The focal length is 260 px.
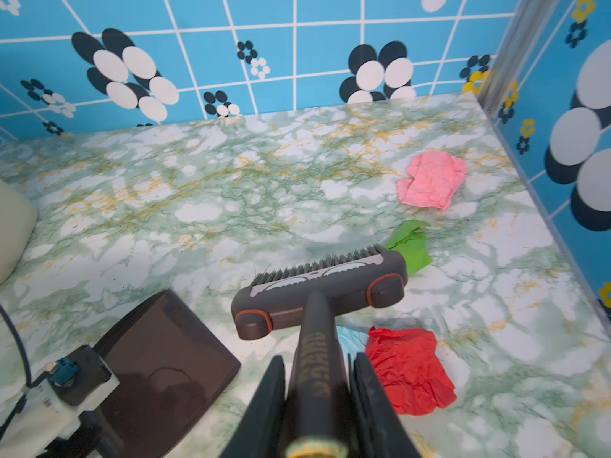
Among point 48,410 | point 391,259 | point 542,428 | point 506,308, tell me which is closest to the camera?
point 391,259

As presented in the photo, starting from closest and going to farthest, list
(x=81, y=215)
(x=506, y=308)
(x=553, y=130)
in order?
(x=506, y=308) → (x=553, y=130) → (x=81, y=215)

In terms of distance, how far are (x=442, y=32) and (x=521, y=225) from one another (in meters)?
0.343

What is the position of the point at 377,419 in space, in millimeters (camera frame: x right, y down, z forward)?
(17, 43, 62)

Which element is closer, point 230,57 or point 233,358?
point 233,358

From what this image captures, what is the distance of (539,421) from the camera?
0.870 feet

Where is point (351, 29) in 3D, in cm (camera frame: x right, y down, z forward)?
(8.3, -33.3, 44.3)

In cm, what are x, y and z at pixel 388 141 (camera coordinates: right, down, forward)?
(16.2, -15.8, 48.4)

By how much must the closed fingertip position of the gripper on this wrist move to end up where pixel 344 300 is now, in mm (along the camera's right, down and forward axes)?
(22, -7, 61)

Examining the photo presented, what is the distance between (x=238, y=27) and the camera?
0.445 meters

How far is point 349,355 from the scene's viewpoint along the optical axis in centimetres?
29.8

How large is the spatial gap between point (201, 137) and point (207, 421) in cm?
57.7

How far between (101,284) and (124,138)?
336 mm

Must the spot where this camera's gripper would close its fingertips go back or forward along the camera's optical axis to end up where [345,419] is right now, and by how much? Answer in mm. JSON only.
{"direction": "back", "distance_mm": 29}

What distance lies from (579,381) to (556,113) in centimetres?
36.9

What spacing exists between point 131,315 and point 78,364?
0.478 ft

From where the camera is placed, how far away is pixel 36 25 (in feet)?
1.467

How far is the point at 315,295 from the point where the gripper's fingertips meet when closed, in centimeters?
5.8

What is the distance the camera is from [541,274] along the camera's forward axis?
0.334m

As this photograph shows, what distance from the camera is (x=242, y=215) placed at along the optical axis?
44.2 cm

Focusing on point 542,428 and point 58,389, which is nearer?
point 58,389

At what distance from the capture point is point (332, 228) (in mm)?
408

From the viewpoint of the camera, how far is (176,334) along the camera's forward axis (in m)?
0.355

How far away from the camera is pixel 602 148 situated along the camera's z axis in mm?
331

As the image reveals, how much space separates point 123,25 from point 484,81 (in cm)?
68.6

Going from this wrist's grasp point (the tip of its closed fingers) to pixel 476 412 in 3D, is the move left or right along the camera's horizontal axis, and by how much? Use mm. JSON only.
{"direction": "right", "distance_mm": 183}

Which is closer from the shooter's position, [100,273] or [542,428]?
[542,428]
